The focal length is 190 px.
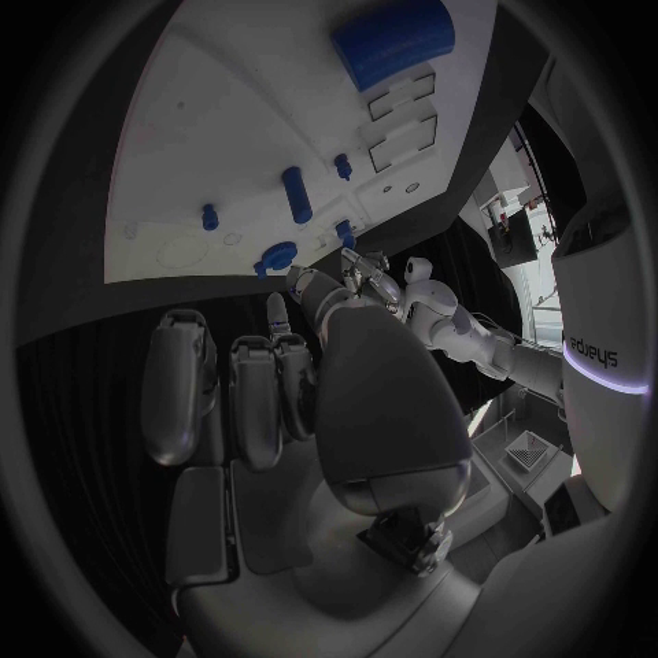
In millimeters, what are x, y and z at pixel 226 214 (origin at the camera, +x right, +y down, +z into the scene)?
(-87, -82, 141)

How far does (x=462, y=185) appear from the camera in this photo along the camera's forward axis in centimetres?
27.8

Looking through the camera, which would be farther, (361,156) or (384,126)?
(361,156)

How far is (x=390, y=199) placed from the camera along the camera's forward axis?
0.252 meters

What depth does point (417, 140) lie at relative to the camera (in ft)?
0.408

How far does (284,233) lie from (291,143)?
0.147 meters

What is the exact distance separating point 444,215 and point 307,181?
50.4cm

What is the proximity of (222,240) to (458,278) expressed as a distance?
64.62 inches

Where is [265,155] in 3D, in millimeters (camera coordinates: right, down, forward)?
(-41, -98, 106)

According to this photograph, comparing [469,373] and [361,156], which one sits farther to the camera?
[469,373]

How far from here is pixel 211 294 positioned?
12.99 inches

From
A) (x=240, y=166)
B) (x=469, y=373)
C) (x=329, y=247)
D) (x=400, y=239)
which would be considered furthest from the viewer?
(x=469, y=373)

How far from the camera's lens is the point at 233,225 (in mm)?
168

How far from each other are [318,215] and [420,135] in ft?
0.492

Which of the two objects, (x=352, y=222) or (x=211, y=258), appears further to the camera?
(x=352, y=222)

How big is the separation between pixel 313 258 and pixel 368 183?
0.216 meters

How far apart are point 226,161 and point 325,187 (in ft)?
0.400

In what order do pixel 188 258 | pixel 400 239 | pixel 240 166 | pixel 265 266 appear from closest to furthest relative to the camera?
1. pixel 240 166
2. pixel 188 258
3. pixel 265 266
4. pixel 400 239

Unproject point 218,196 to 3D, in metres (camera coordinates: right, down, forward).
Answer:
(-0.082, -0.082, 0.117)

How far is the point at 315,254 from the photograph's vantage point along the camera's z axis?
0.388 metres

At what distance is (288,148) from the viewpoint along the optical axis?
0.109m

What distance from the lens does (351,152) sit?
14.9 cm

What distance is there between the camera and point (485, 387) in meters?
1.175
